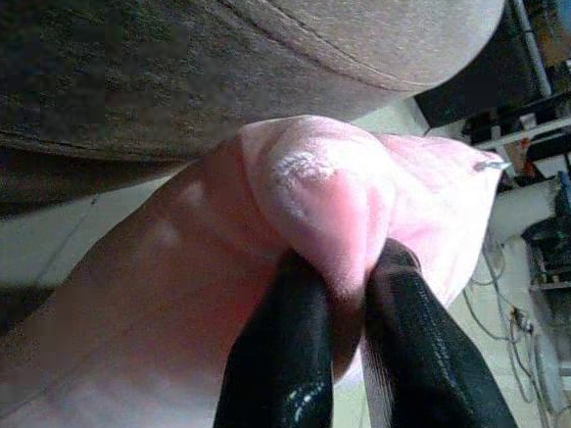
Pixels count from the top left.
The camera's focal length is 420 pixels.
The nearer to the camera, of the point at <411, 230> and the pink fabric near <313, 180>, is the pink fabric near <313, 180>.
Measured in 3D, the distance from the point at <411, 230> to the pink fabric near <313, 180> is 0.059m.
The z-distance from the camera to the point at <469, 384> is 0.058m.
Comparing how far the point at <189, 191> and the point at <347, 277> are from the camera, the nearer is the point at <347, 277>.
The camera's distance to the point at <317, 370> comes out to 0.061m.
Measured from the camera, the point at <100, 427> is 0.189m away.
